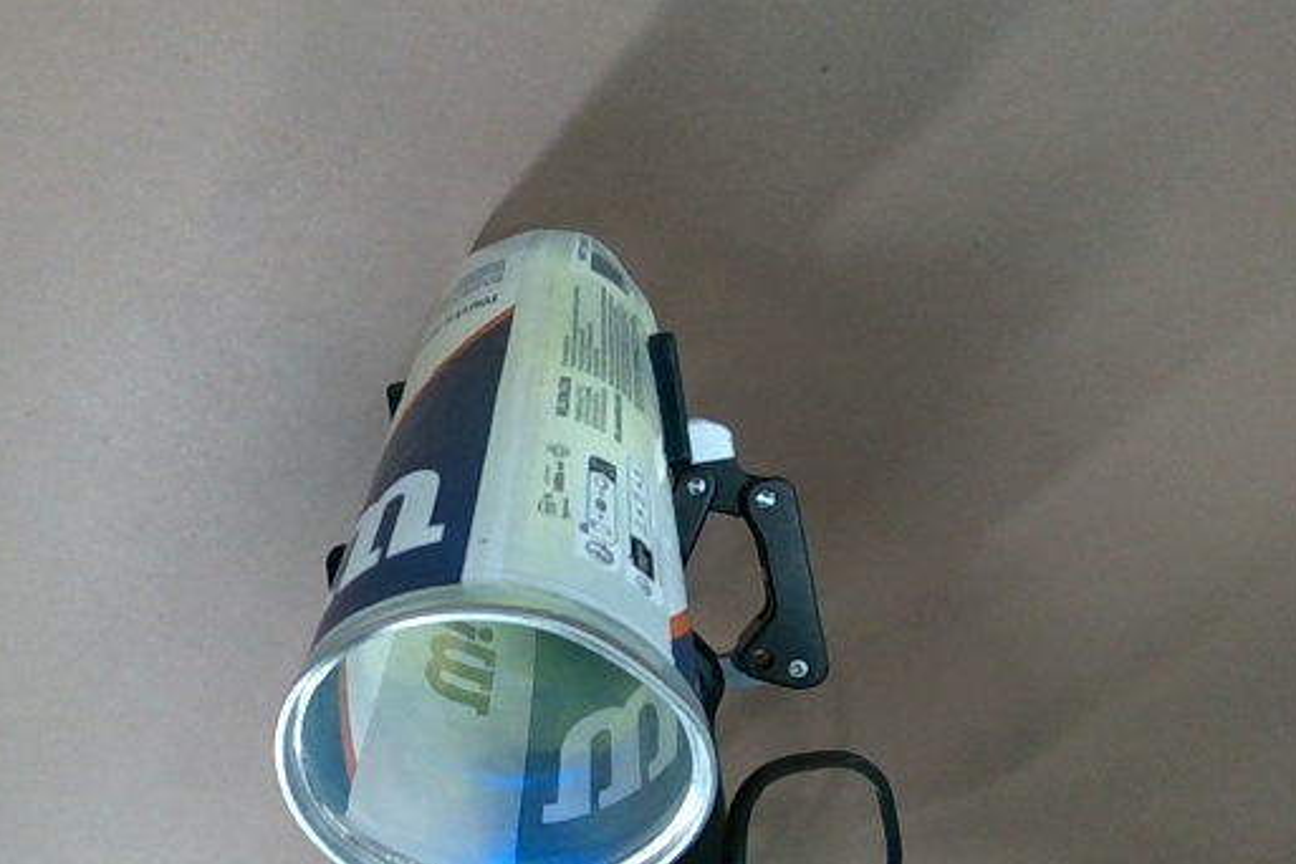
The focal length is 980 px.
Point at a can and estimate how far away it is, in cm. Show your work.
Location: (498, 751)
Endpoints: (326, 603), (679, 553)
Apparent size = sqrt((679 - 326)^2 + (603 - 553)^2) = 357 px
True size ≈ 6.9 cm
Distance from the camera = focal length * true size / apparent size = 980 * 6.9 / 357 = 18.9 cm
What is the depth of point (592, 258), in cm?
28.7
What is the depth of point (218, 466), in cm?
38.3
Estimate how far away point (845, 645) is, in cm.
41.9
